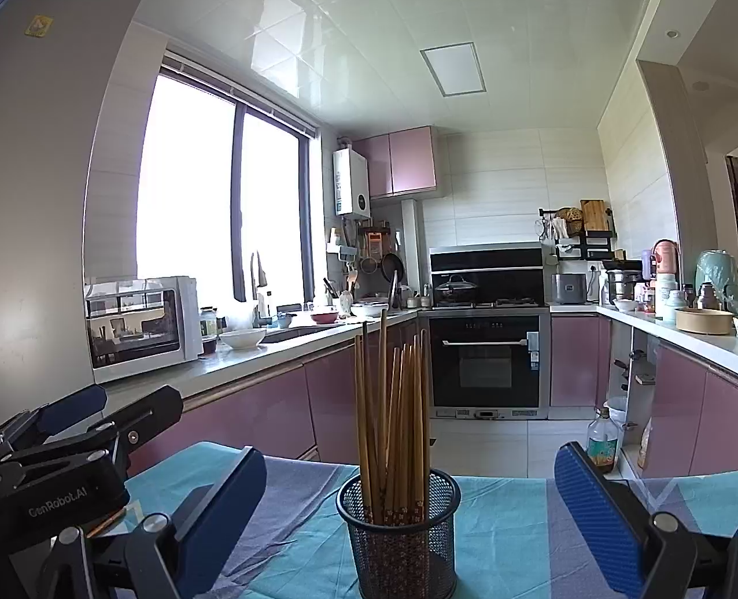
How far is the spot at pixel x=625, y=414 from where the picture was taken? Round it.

1.4 metres.

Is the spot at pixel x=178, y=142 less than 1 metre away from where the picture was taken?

No.

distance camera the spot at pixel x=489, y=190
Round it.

2.7 metres.

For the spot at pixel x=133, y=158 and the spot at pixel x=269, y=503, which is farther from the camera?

The spot at pixel x=133, y=158.

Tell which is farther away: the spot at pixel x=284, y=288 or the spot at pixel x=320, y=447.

The spot at pixel x=284, y=288.

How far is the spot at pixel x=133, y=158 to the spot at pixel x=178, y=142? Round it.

0.4 metres.

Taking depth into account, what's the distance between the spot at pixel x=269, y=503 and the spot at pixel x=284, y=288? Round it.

2.0 metres.

